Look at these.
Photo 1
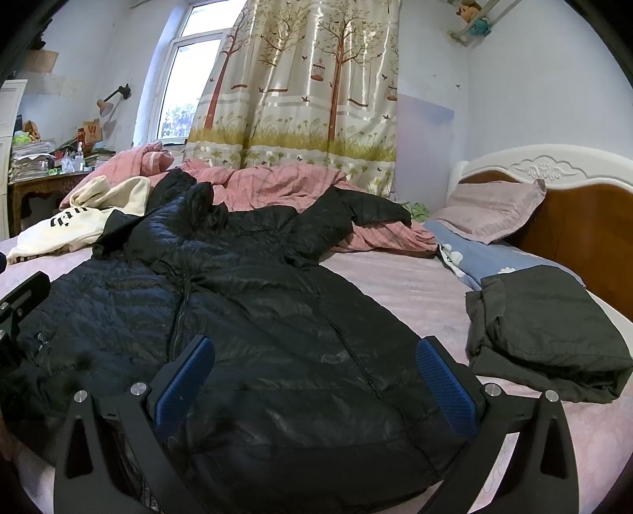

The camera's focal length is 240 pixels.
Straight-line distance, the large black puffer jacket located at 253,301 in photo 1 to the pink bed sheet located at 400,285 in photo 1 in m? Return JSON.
{"value_m": 0.302}
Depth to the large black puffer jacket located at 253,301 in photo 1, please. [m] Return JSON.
{"value_m": 0.283}
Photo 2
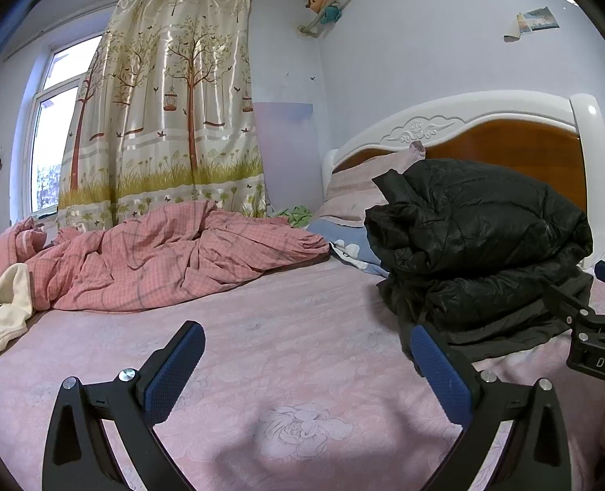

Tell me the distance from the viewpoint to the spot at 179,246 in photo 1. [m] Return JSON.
{"value_m": 0.327}
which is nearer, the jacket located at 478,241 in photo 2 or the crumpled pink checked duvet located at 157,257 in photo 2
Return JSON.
{"value": "jacket"}
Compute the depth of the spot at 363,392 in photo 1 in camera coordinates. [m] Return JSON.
{"value_m": 0.166}
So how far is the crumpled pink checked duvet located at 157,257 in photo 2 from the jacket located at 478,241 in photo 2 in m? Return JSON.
{"value_m": 0.634}
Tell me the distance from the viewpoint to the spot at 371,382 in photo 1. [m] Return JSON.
{"value_m": 0.188}
